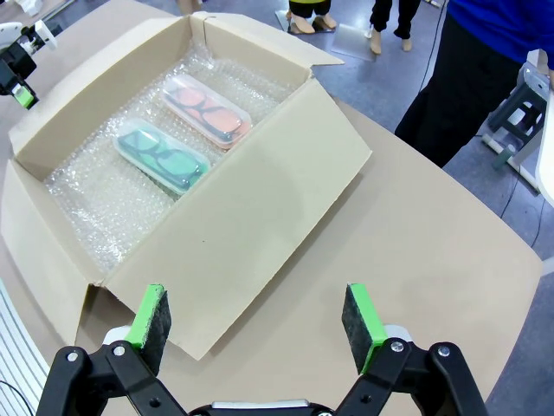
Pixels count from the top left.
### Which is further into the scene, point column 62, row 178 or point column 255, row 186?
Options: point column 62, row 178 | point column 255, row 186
point column 62, row 178

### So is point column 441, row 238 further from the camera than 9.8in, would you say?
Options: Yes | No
Yes

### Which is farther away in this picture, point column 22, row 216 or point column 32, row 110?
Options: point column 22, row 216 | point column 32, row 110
point column 32, row 110

